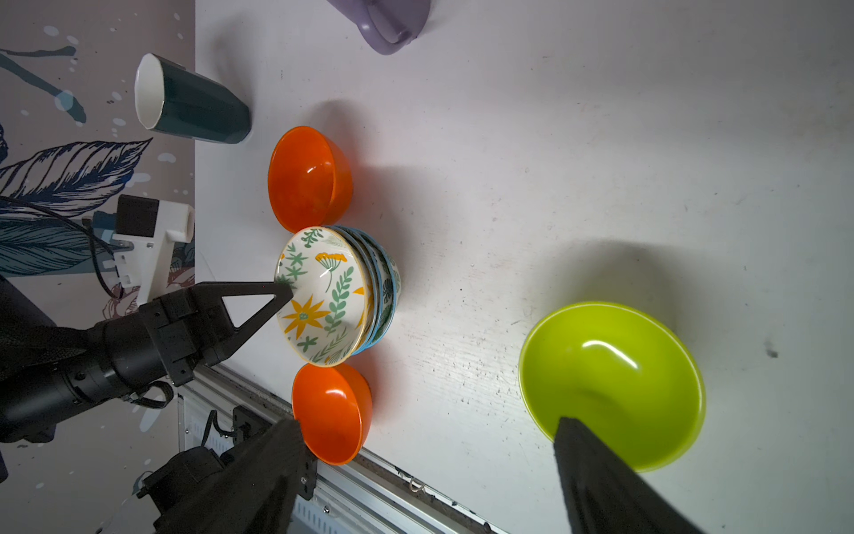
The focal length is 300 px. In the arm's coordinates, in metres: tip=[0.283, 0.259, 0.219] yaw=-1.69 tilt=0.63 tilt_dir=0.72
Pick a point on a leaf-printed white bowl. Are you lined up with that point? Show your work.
Leaf-printed white bowl: at (321, 319)
Spot straight below the gripper: (535, 313)
Offset right in the picture: about -0.200 m
Offset up in the picture: about -0.016 m
Picture right, in the arm's axes = (cos(yaw), sin(yaw)) = (cos(-1.69), sin(-1.69)) = (-0.119, -0.993)
Picture up, in the arm's axes = (-sin(yaw), cos(yaw)) = (0.993, -0.119)
Move = offset right * picture right + offset up * picture up = -0.200 * (-0.119, -0.993) + (-0.016) * (0.993, -0.119) = (0.008, 0.201) m
Goal = tip + move = (0.283, 0.259) + (0.008, 0.201) = (0.291, 0.460) m
Distance to move = sqrt(0.008^2 + 0.201^2) = 0.201 m
Lined up (within 0.02 m)? 0.201 >= 0.02, so no
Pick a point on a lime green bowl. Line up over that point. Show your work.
Lime green bowl: at (609, 370)
Spot straight below the gripper: (535, 313)
Offset right in the picture: about 0.060 m
Offset up in the picture: about -0.035 m
Picture right, in the arm's axes = (cos(yaw), sin(yaw)) = (cos(-1.69), sin(-1.69)) = (-0.119, -0.993)
Picture up, in the arm's axes = (-sin(yaw), cos(yaw)) = (0.993, -0.119)
Move = offset right * picture right + offset up * picture up = 0.060 * (-0.119, -0.993) + (-0.035) * (0.993, -0.119) = (-0.042, -0.055) m
Goal = tip + move = (0.283, 0.259) + (-0.042, -0.055) = (0.241, 0.204) m
Distance to move = sqrt((-0.042)^2 + (-0.055)^2) = 0.069 m
Lined up already (within 0.02 m)? 0.069 >= 0.02, so no
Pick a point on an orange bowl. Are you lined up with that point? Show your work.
Orange bowl: at (333, 406)
Spot straight below the gripper: (535, 313)
Offset right in the picture: about -0.234 m
Offset up in the picture: about -0.133 m
Picture right, in the arm's axes = (cos(yaw), sin(yaw)) = (cos(-1.69), sin(-1.69)) = (-0.119, -0.993)
Picture up, in the arm's axes = (-sin(yaw), cos(yaw)) = (0.993, -0.119)
Move = offset right * picture right + offset up * picture up = -0.234 * (-0.119, -0.993) + (-0.133) * (0.993, -0.119) = (-0.104, 0.248) m
Goal = tip + move = (0.283, 0.259) + (-0.104, 0.248) = (0.179, 0.507) m
Distance to move = sqrt((-0.104)^2 + 0.248^2) = 0.269 m
Lined up (within 0.02 m)? 0.269 >= 0.02, so no
